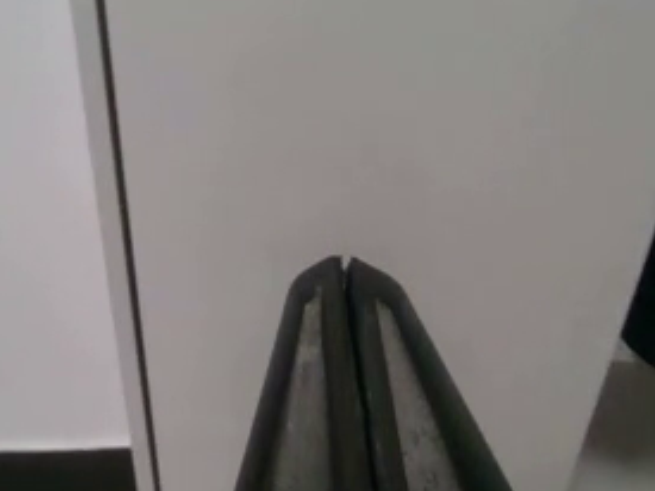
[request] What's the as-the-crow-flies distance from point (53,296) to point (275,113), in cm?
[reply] Approx. 44.9 centimeters.
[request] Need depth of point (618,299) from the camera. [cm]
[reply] Approx. 41.6 centimeters.
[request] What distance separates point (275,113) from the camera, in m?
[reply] Approx. 0.339 meters.
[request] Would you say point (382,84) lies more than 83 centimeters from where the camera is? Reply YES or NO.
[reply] NO.
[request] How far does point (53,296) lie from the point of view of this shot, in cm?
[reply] Approx. 70.8 centimeters.
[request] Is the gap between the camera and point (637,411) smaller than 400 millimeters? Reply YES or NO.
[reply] NO.
